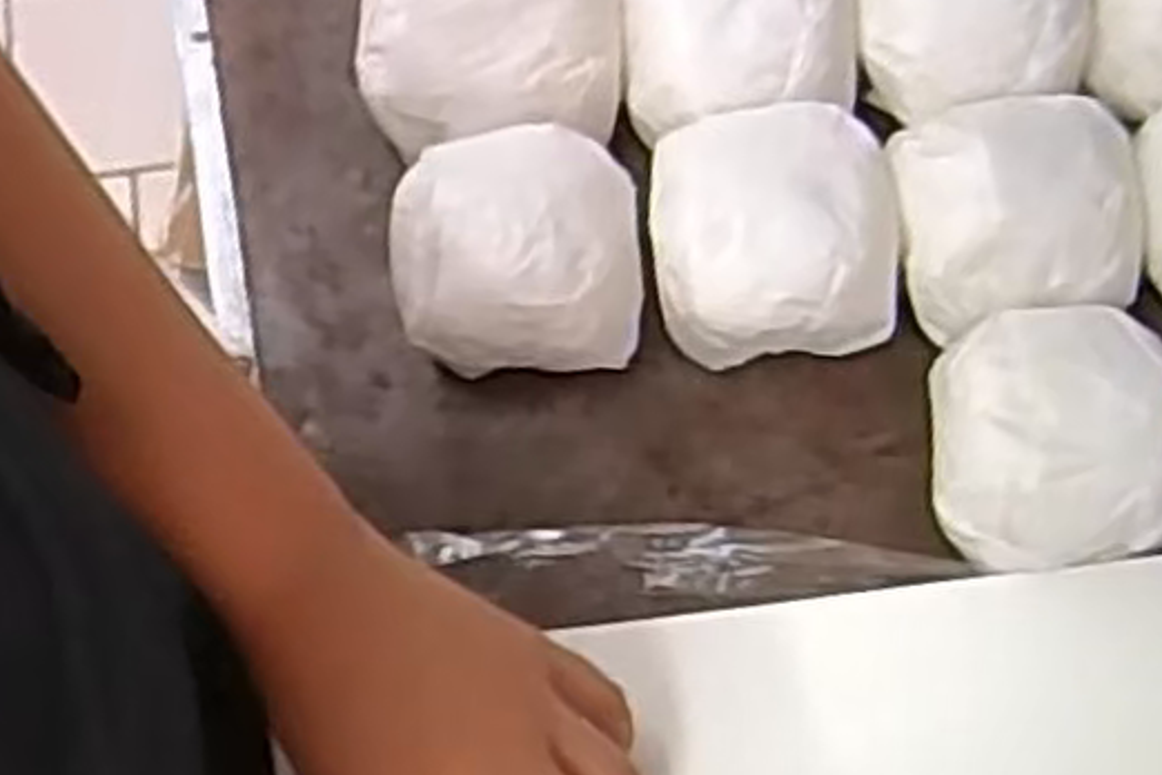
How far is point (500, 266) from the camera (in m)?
0.491
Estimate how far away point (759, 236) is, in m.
0.491
